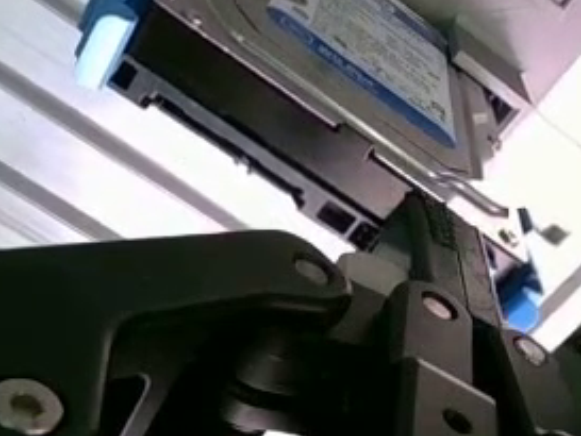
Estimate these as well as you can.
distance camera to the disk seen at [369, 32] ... 24.8 cm
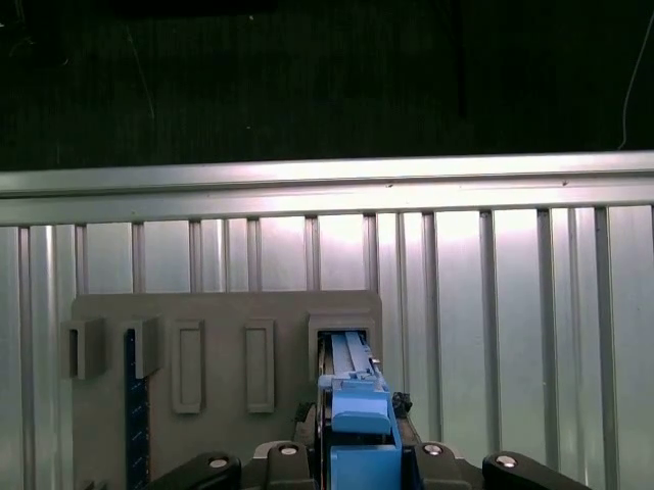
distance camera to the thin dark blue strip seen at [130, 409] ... 24.5 cm
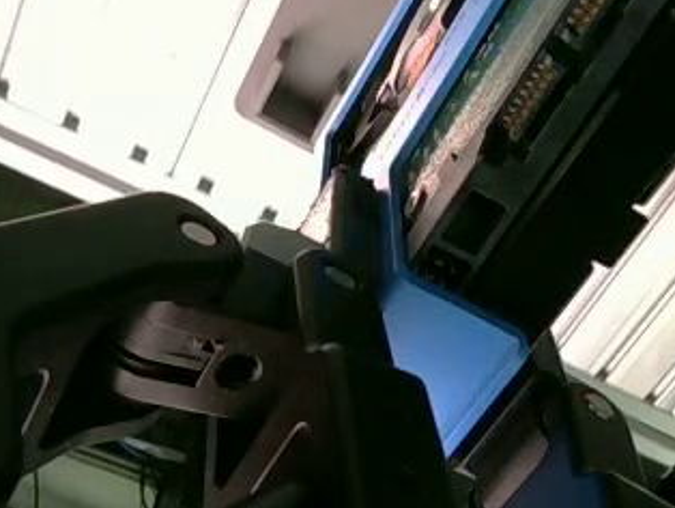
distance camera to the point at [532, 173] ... 12.6 cm
